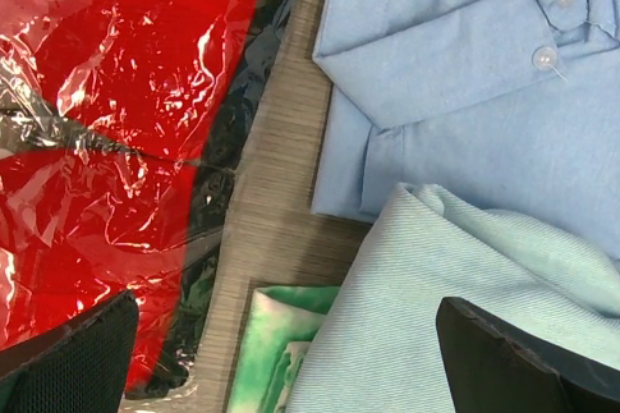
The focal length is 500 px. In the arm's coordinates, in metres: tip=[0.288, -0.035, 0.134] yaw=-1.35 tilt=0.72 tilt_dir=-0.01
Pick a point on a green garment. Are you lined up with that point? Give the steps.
Green garment: pixel (285, 317)
Where the gripper would land if it went straight down: (246, 235)
Error right in the image: about 0.018 m
Error up in the image: about -0.042 m
Image right, in the arm's axes = (cos(yaw), sin(yaw)) = (cos(-1.35), sin(-1.35)) = (0.219, -0.976)
Image up, in the arm's axes = (-sin(yaw), cos(yaw)) = (0.976, 0.219)
Move = error right * image right + error up * image up = 0.018 * (0.219, -0.976) + (-0.042) * (0.976, 0.219) = (-0.037, -0.027) m
Target = tip + move = (0.288, -0.035) + (-0.037, -0.027) = (0.251, -0.062) m
Distance to move = sqrt((-0.037)^2 + (-0.027)^2) = 0.046 m
Lined up (within 0.02 m)? 0.046 >= 0.02, so no
